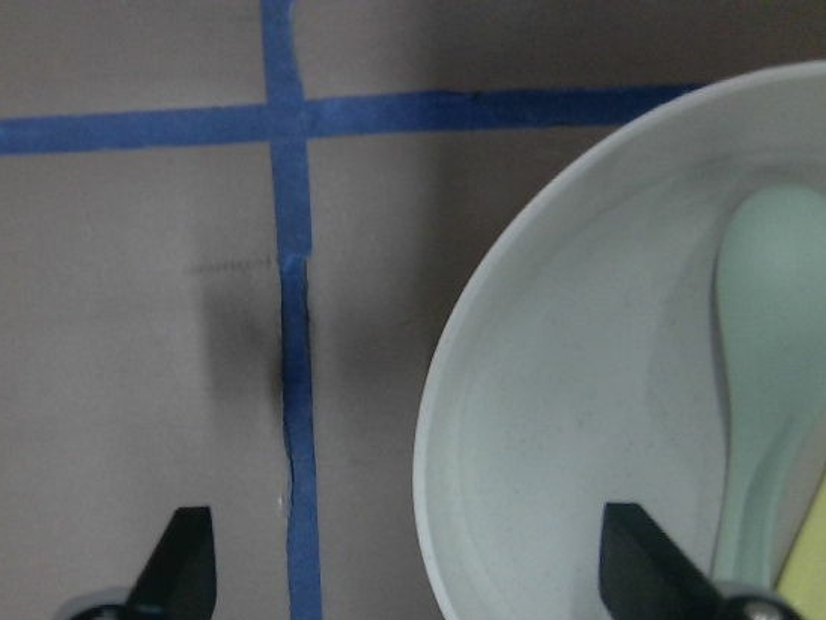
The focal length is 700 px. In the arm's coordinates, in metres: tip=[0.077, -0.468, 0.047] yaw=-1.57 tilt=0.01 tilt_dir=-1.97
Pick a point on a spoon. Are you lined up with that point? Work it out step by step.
Spoon: at (771, 267)
Spot straight below the gripper: (396, 446)
Gap right in the image ≈ 0.108 m
Gap up in the image ≈ 0.053 m
Image right, in the arm's axes = (cos(yaw), sin(yaw)) = (cos(-1.57), sin(-1.57)) = (0.001, -1.000)
Image up, in the arm's axes = (-sin(yaw), cos(yaw)) = (1.000, 0.001)
Move = gap right × image right + gap up × image up = 0.108 × (0.001, -1.000) + 0.053 × (1.000, 0.001) = (0.053, -0.108) m
New position = tip + move = (0.077, -0.468) + (0.053, -0.108) = (0.130, -0.576) m
Distance to move = √(0.053² + (-0.108)²) = 0.120 m
Lined up (within 0.02 m)? 0.120 ≥ 0.02, so no
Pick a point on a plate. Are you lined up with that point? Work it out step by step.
Plate: at (573, 398)
Spot straight below the gripper: (396, 446)
Gap right in the image ≈ 0.053 m
Gap up in the image ≈ 0.015 m
Image right, in the arm's axes = (cos(yaw), sin(yaw)) = (cos(-1.57), sin(-1.57)) = (0.001, -1.000)
Image up, in the arm's axes = (-sin(yaw), cos(yaw)) = (1.000, 0.001)
Move = gap right × image right + gap up × image up = 0.053 × (0.001, -1.000) + 0.015 × (1.000, 0.001) = (0.015, -0.053) m
New position = tip + move = (0.077, -0.468) + (0.015, -0.053) = (0.092, -0.521) m
Distance to move = √(0.015² + (-0.053)²) = 0.055 m
Lined up (within 0.02 m)? 0.055 ≥ 0.02, so no
